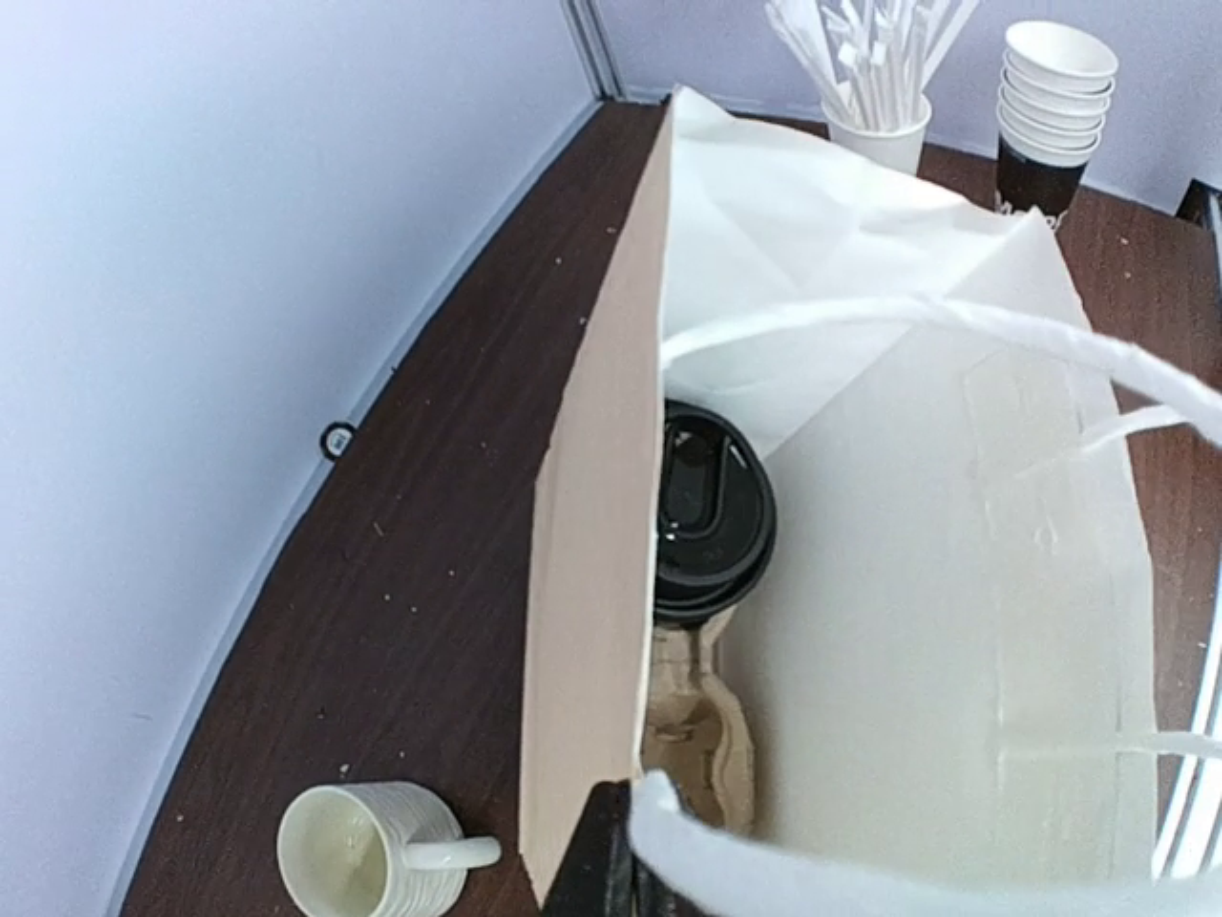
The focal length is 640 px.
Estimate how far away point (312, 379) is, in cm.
53.7
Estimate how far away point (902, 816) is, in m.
0.19
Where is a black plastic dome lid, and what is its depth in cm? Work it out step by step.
Position in the image: (715, 495)
Edges: (713, 613), (719, 418)
Size in pixels = √((719 − 713)² + (613 − 418)²) = 195 px
True size ≈ 7.6 cm
Depth = focal length × true size ÷ size in pixels = 640 × 7.6 ÷ 195 = 24.9 cm
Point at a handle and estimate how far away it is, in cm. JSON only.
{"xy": [478, 851], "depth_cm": 32.1}
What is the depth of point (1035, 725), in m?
0.15
